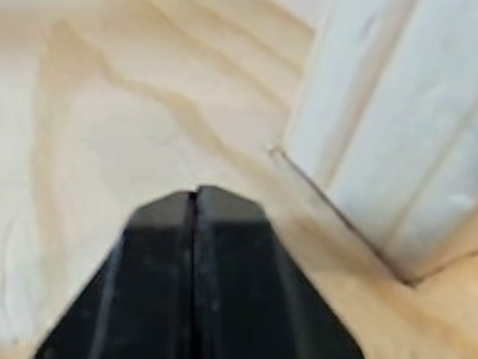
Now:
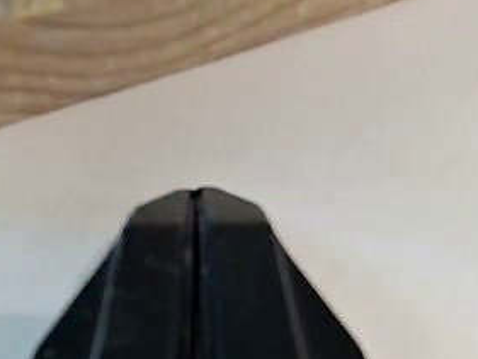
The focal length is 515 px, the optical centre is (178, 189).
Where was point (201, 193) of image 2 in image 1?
on the gripper
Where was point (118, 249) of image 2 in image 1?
on the gripper
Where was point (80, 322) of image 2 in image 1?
on the gripper
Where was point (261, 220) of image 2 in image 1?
on the gripper
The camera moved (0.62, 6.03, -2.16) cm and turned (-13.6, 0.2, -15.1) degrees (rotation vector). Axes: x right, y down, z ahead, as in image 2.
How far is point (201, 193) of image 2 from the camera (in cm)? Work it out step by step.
In image 1: it moves with the camera, so can't triangulate
Estimated depth ≈ 8.5 cm
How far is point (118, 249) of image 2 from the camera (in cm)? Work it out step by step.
In image 1: it moves with the camera, so can't triangulate
Estimated depth ≈ 7.2 cm
